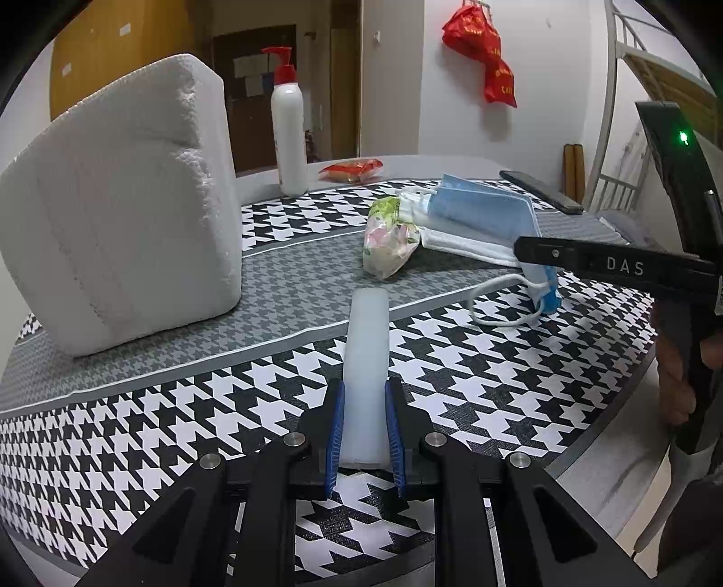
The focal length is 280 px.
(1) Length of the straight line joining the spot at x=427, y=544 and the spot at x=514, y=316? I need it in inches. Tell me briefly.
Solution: Around 5.9 inches.
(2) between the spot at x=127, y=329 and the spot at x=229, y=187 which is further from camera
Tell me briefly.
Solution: The spot at x=229, y=187 is more distant.
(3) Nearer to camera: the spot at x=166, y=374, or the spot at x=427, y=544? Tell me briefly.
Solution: Going with the spot at x=427, y=544.
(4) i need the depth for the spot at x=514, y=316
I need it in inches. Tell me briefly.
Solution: It's 6.7 inches away.
